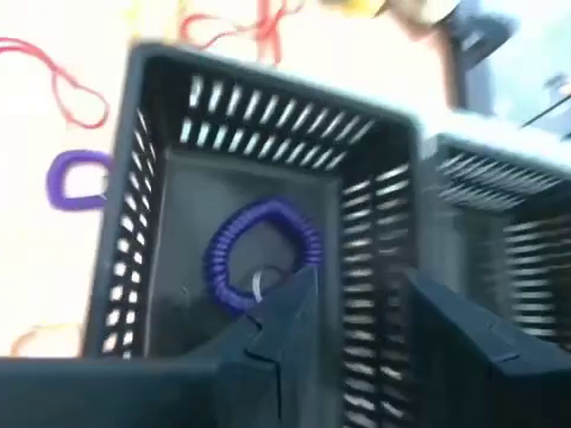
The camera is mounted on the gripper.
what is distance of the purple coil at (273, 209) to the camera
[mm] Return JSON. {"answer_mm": 173}
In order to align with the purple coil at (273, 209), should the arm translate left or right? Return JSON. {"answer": "left"}
